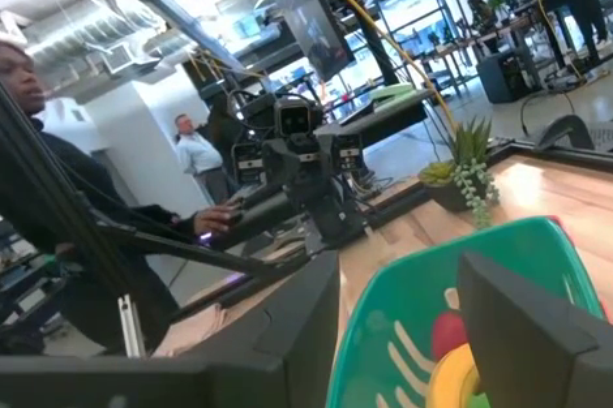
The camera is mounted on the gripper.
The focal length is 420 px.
1. Guess how far the basket at [384, 366] is from the lens.
31.6cm
2. Hey, is the banana at [453, 382] within 10cm of your fingertips right now?
no
3. in gripper frame, up/down to the basket at [384, 366]?
down by 17.9cm
